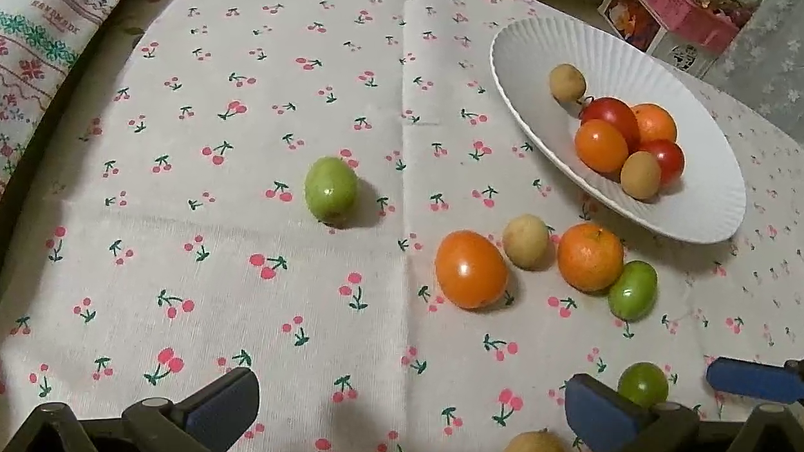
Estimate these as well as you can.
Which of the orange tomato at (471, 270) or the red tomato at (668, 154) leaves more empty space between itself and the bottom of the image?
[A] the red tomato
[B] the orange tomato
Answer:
[A] the red tomato
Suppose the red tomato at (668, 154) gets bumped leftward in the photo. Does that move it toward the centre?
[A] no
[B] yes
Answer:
[B] yes
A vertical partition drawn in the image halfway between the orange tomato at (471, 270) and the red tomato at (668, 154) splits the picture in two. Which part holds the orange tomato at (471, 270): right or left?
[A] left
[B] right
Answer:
[A] left
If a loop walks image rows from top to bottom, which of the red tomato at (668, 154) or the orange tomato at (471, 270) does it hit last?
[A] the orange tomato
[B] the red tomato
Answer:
[A] the orange tomato
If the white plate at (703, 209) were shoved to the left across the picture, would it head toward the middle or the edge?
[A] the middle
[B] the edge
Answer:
[A] the middle
